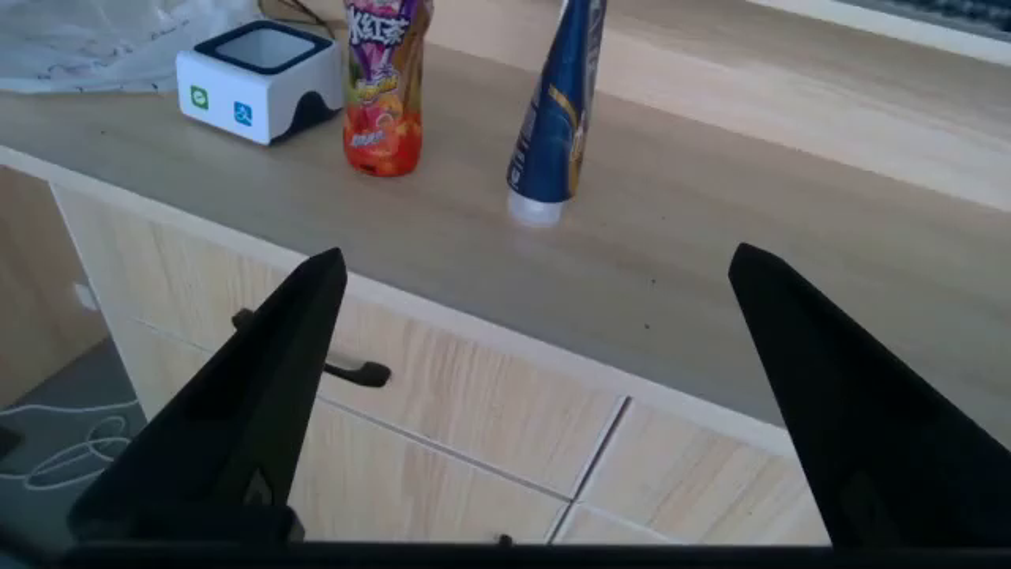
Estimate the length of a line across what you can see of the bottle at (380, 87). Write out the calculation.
Physical span ≈ 5.5 cm
Edge pixels: (350, 87), (421, 88)
Span in the image = √((421 - 350)² + (88 - 87)²) = 71 px
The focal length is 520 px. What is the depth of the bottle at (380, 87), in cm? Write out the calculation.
Depth = focal length × physical span / span in the image = 520 × 5.5 / 71 = 40.3 cm
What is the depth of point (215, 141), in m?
0.434
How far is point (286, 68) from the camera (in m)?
0.426
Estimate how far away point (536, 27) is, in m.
0.663
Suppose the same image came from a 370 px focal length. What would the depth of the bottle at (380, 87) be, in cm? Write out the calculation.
Depth = focal length × physical span / span in the image = 370 × 5.5 / 71 = 28.7 cm
